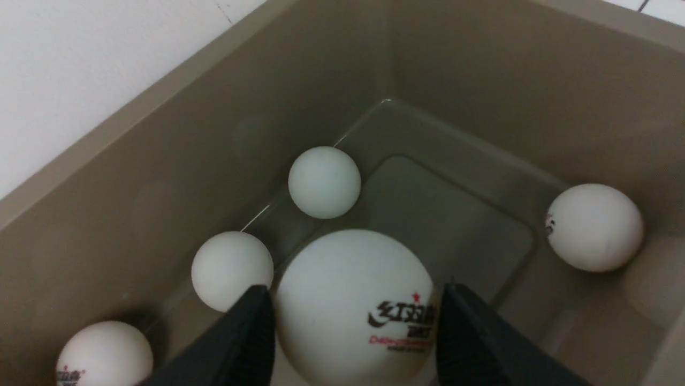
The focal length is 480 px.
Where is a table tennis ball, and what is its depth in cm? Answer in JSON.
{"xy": [354, 308], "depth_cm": 10.3}
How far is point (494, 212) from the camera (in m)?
0.276
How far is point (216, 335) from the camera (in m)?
0.090
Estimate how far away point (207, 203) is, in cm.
27.3
